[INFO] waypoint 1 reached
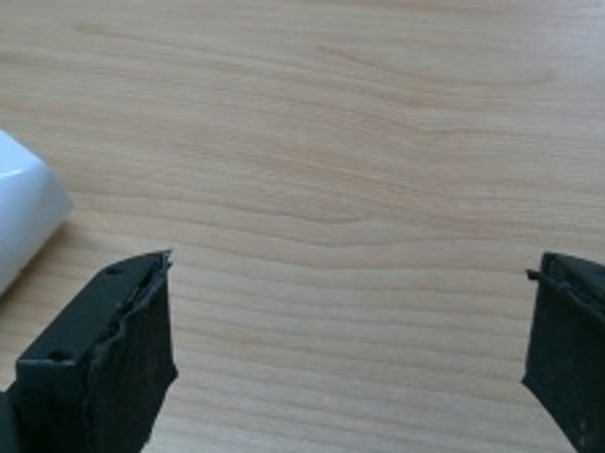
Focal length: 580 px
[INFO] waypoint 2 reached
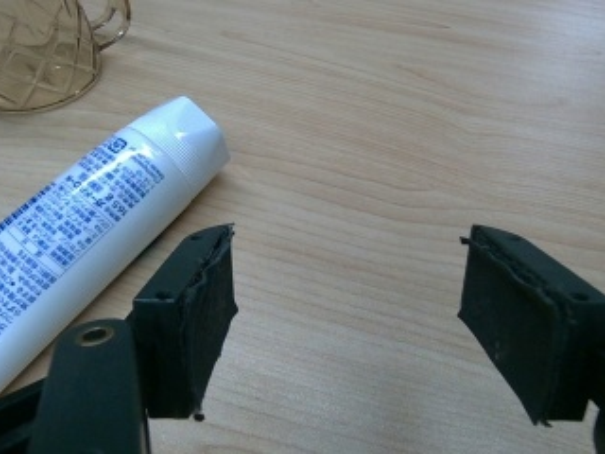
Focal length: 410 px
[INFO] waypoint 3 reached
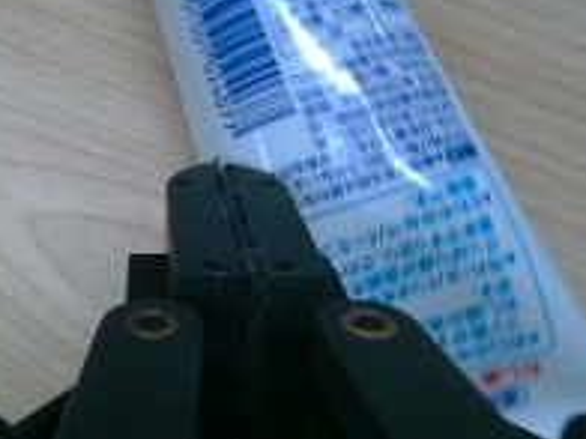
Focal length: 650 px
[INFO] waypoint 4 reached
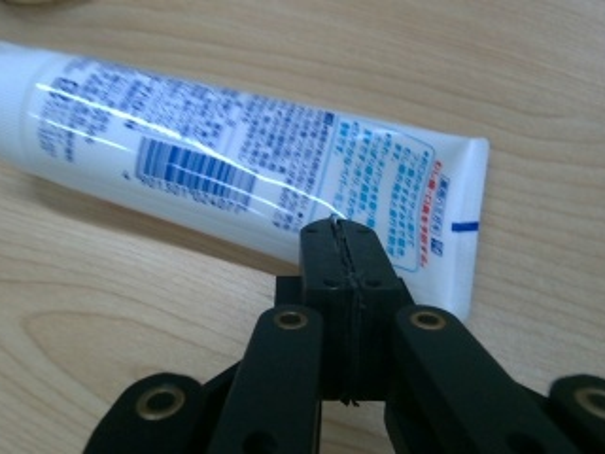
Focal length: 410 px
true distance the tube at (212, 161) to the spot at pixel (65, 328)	66 mm
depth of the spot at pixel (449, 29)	162 mm
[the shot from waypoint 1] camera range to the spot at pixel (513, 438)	142 mm
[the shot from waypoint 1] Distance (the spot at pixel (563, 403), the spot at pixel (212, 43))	220 mm
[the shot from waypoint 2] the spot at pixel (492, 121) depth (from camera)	217 mm
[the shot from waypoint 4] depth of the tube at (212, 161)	118 mm
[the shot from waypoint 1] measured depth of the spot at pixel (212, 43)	260 mm
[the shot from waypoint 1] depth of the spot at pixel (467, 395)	149 mm
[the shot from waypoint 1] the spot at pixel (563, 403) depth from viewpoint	86 mm
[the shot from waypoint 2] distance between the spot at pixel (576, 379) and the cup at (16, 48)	250 mm
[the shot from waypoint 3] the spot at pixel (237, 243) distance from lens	83 mm
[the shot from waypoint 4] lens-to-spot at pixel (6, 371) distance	116 mm
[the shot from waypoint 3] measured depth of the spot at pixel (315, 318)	74 mm
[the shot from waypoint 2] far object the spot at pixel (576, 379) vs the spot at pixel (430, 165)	the spot at pixel (430, 165)
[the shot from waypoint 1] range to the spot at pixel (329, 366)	156 mm
